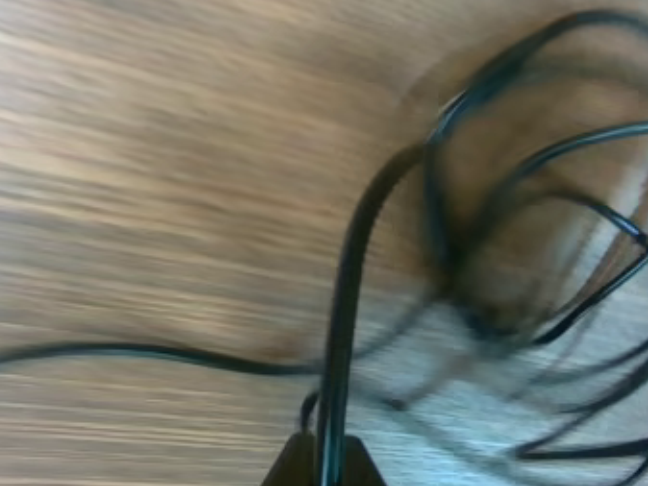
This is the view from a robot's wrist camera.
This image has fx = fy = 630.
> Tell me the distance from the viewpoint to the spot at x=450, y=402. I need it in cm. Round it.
22 cm
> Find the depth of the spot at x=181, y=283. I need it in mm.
173 mm
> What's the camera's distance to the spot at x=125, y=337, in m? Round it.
0.17 m
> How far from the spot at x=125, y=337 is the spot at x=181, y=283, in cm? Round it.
2 cm
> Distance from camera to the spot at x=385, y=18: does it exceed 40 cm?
No
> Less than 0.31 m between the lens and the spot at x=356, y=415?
Yes
